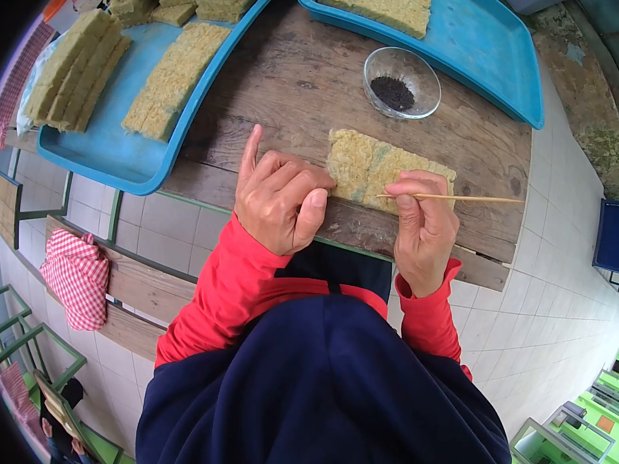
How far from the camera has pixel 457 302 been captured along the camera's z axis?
1105 mm

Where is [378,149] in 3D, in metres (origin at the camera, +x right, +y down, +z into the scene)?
(0.070, -0.087, 0.237)

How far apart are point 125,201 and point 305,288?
101.8cm

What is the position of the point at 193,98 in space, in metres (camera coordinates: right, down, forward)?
(-0.112, -0.123, 0.185)

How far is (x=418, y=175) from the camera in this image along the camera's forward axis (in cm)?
21.2

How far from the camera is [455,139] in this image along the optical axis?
264 mm

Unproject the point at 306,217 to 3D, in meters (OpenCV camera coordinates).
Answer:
(-0.003, -0.011, 0.191)

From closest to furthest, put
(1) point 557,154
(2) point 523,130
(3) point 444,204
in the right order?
(3) point 444,204
(2) point 523,130
(1) point 557,154

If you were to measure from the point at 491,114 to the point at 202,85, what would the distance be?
0.39m

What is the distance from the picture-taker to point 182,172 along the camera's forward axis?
0.770 feet

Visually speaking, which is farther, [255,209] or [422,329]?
[422,329]

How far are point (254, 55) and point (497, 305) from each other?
168.9 centimetres

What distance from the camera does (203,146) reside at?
0.23 metres

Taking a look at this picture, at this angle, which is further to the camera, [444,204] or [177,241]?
[177,241]

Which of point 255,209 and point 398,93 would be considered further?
point 398,93

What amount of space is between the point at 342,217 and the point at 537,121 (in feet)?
1.18

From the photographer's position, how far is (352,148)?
0.768 ft

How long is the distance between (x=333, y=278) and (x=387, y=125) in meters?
0.28

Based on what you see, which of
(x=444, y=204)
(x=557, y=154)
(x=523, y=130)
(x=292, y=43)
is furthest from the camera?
(x=557, y=154)

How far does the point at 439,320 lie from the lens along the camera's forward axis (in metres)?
0.24

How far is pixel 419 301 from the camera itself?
0.23 meters

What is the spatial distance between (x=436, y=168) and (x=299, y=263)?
28.3cm

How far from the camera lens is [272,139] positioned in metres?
0.24
